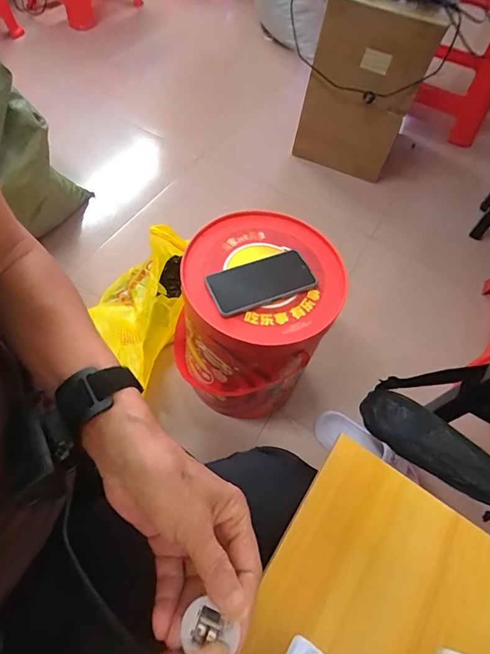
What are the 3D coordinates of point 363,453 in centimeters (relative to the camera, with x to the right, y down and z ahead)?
(9.9, 10.3, 35.4)

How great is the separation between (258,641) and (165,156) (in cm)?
168.0

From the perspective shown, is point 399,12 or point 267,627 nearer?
point 267,627

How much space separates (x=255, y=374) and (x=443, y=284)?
0.86 meters

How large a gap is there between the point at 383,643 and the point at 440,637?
39mm

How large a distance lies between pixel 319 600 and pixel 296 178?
49.09 inches

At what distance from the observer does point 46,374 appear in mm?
296

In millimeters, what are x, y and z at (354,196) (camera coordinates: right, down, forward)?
(337, -403, 1221)

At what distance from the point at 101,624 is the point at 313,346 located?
417mm

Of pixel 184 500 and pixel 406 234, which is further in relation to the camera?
pixel 406 234

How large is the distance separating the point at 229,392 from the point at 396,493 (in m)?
0.44

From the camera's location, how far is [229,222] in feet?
2.25

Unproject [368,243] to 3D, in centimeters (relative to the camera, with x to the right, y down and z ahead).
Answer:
(37.4, -25.6, 121.6)

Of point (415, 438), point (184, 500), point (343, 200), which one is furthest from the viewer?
point (343, 200)

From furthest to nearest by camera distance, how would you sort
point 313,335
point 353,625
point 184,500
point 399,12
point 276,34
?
point 276,34 → point 399,12 → point 313,335 → point 353,625 → point 184,500

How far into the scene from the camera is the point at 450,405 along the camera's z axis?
64.7cm

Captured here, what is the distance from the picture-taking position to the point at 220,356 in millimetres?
655

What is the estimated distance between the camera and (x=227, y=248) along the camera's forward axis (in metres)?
0.66

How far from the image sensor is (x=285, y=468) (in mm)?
384

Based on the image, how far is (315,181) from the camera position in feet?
4.12

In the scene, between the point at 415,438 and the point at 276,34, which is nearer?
the point at 415,438

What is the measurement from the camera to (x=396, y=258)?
47.95 inches

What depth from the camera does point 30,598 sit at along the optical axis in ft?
1.05
